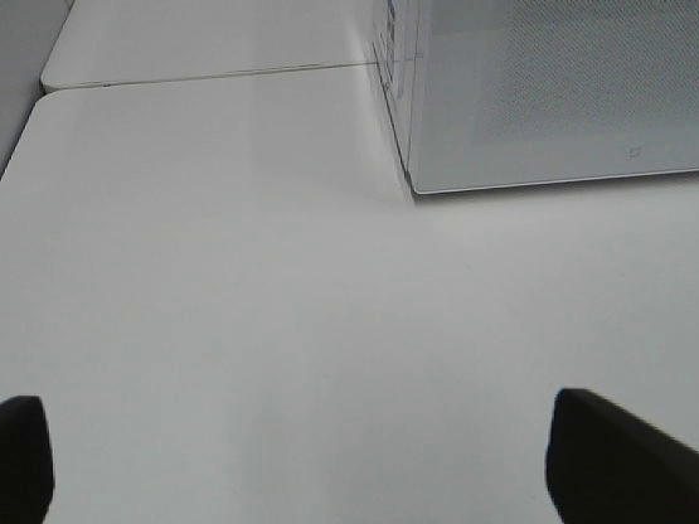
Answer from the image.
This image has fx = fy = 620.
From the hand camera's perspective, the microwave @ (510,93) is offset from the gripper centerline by 36 millimeters up.
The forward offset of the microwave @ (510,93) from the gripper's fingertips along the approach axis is 348 millimeters.
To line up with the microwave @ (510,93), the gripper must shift right.
